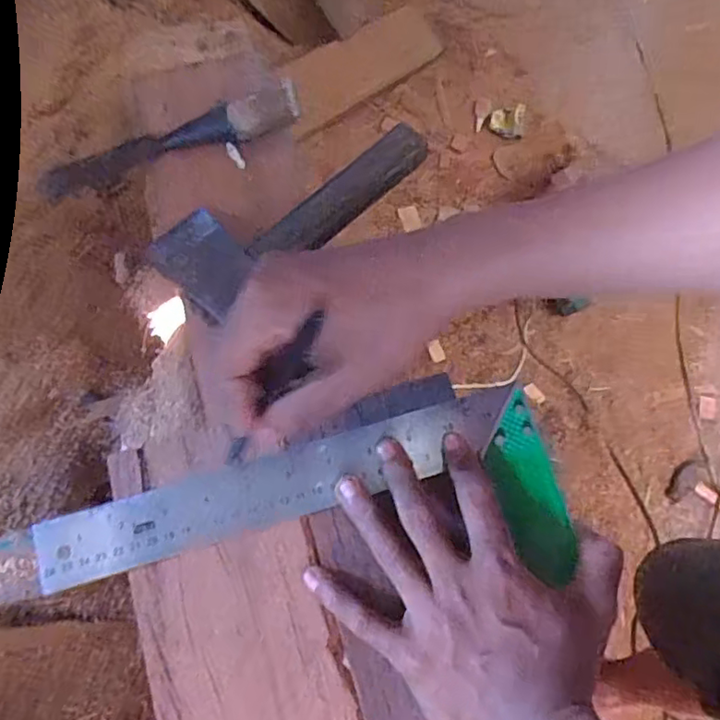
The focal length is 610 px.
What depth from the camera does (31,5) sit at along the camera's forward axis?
940 mm

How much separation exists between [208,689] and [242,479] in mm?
116

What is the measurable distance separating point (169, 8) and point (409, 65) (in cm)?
54.7

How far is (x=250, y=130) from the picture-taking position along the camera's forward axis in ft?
1.750

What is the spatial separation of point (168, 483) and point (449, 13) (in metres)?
1.486

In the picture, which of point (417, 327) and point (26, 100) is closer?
point (417, 327)

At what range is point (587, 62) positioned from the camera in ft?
5.409

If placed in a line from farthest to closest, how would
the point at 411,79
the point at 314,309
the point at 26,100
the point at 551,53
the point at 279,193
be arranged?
the point at 551,53 > the point at 411,79 > the point at 26,100 > the point at 279,193 > the point at 314,309

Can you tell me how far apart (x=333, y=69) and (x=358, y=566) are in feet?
4.098

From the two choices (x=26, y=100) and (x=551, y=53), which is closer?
(x=26, y=100)

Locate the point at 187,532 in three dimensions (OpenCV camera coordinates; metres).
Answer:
(-0.101, 0.101, 0.358)

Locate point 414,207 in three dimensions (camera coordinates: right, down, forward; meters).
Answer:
(0.120, -0.339, 1.348)

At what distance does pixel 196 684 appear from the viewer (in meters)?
0.339

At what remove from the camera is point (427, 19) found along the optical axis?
1422mm

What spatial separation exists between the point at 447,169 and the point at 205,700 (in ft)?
4.174

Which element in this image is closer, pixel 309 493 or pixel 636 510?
pixel 309 493

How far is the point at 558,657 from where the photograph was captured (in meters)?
0.305

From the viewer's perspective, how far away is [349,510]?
35.6 cm

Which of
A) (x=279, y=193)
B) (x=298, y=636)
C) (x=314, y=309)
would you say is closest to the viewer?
(x=314, y=309)

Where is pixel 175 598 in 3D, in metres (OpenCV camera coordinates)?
(-0.106, 0.138, 0.351)

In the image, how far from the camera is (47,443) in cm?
73.7

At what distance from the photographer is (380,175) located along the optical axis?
20.03 inches

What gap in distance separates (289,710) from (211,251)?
34.6 centimetres
